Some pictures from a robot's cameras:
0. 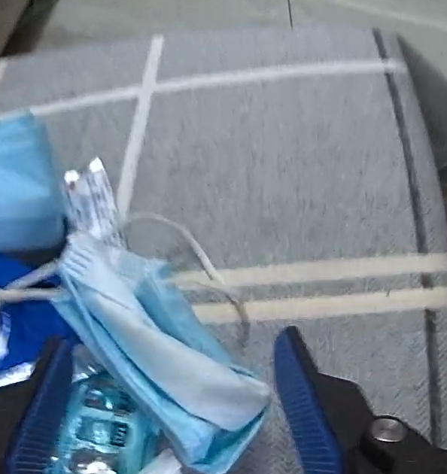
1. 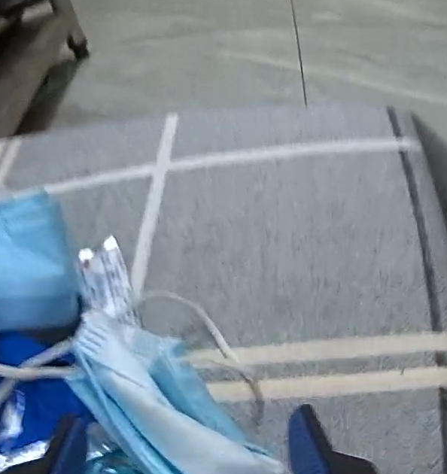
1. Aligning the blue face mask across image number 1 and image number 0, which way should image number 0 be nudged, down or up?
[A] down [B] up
A
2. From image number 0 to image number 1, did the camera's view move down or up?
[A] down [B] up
B
